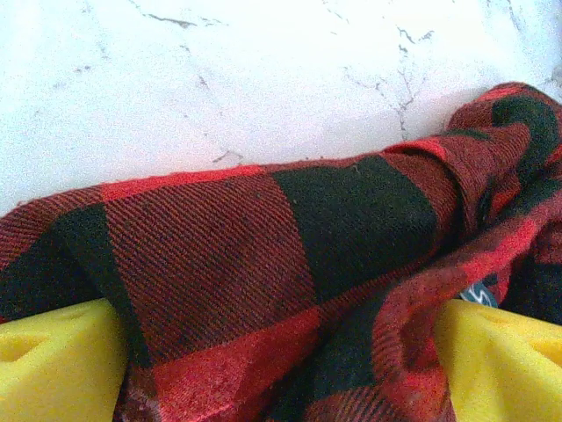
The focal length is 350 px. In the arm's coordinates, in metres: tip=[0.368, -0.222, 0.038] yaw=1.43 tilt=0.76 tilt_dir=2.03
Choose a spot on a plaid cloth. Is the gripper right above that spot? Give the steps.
Plaid cloth: pixel (262, 237)
Spot straight below the gripper: (283, 316)
Offset right in the picture ≈ -0.010 m
Offset up in the picture ≈ 0.024 m
Picture right, in the arm's axes = (cos(yaw), sin(yaw)) = (cos(1.43), sin(1.43)) = (0.140, 0.990)
Picture up, in the arm's axes = (-sin(yaw), cos(yaw)) = (-0.990, 0.140)
Move = offset right × picture right + offset up × picture up = -0.010 × (0.140, 0.990) + 0.024 × (-0.990, 0.140) = (-0.025, -0.007) m
New position = tip + move = (0.368, -0.222) + (-0.025, -0.007) = (0.343, -0.229) m
Length of the move = √((-0.025)² + (-0.007)²) = 0.026 m
Lined up (within 0.02 m)? 0.026 ≥ 0.02, so no
